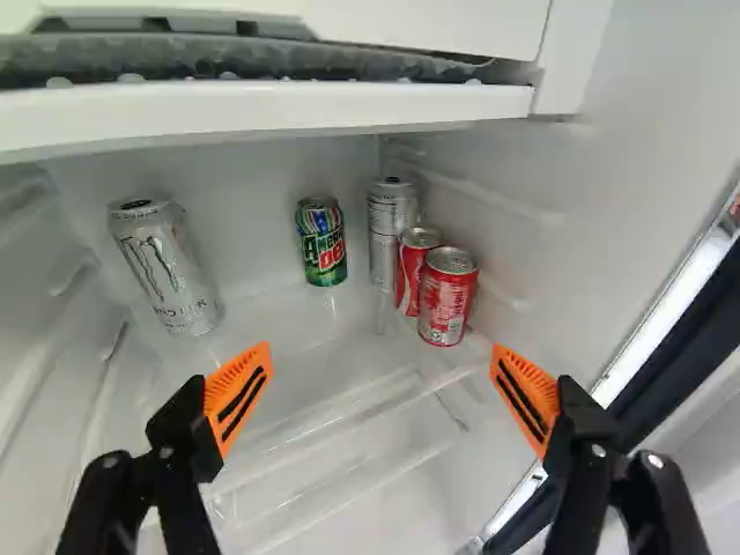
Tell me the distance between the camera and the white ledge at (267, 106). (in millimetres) Roughly 106 millimetres.
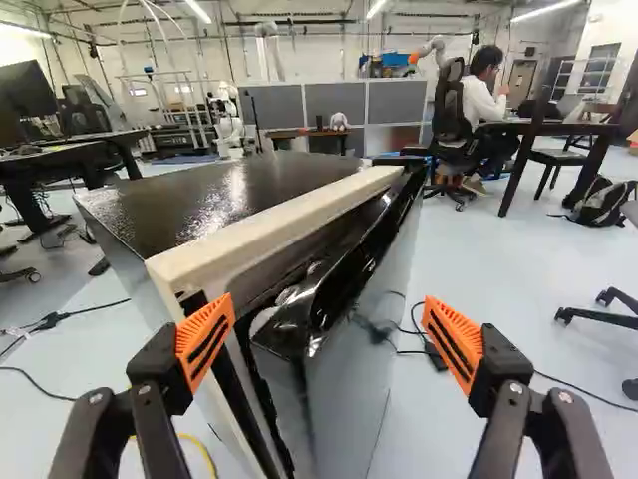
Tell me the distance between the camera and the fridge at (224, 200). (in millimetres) Roughly 311 millimetres.
